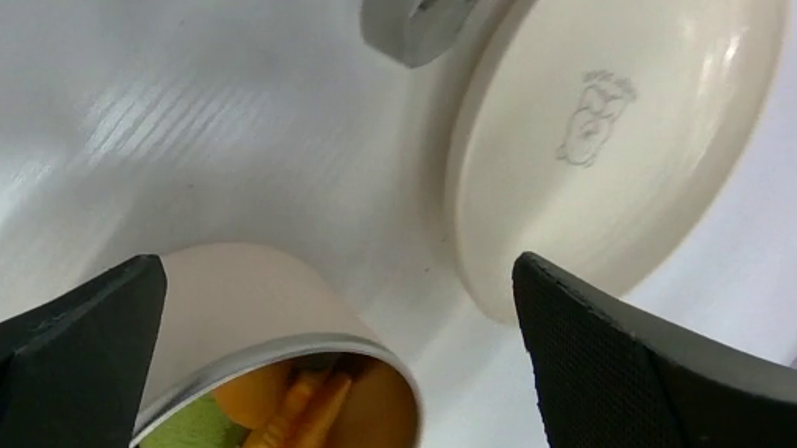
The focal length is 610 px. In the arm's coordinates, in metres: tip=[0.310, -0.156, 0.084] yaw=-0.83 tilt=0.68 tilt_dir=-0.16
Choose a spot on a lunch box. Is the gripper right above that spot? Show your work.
Lunch box: at (292, 332)
Where the gripper would land: (230, 177)
Error right in the image ≈ -0.008 m (measured parallel to the ground, though from here the point appears right of the landing spot)
Error up in the image ≈ -0.022 m
Image right, in the arm's axes = (cos(yaw), sin(yaw)) = (cos(-0.83), sin(-0.83)) = (0.675, -0.738)
Image up, in the arm's axes = (-sin(yaw), cos(yaw)) = (0.738, 0.675)
Move = error right · image right + error up · image up = -0.008 · (0.675, -0.738) + (-0.022) · (0.738, 0.675) = (-0.022, -0.009) m
New position = tip + move = (0.310, -0.156) + (-0.022, -0.009) = (0.288, -0.165) m
Distance to move = √((-0.022)² + (-0.009)²) = 0.024 m
Lined up (within 0.02 m)? 0.024 ≥ 0.02, so no
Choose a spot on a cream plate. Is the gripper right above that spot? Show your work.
Cream plate: at (624, 98)
Where the gripper would land: (230, 177)
Error right in the image ≈ 0.190 m
Error up in the image ≈ -0.004 m
Image right, in the arm's axes = (cos(yaw), sin(yaw)) = (cos(-0.83), sin(-0.83)) = (0.675, -0.738)
Image up, in the arm's axes = (-sin(yaw), cos(yaw)) = (0.738, 0.675)
Move = error right · image right + error up · image up = 0.190 · (0.675, -0.738) + (-0.004) · (0.738, 0.675) = (0.125, -0.143) m
New position = tip + move = (0.310, -0.156) + (0.125, -0.143) = (0.435, -0.299) m
Distance to move = √(0.125² + (-0.143)²) = 0.190 m
Lined up (within 0.02 m)? 0.190 ≥ 0.02, so no
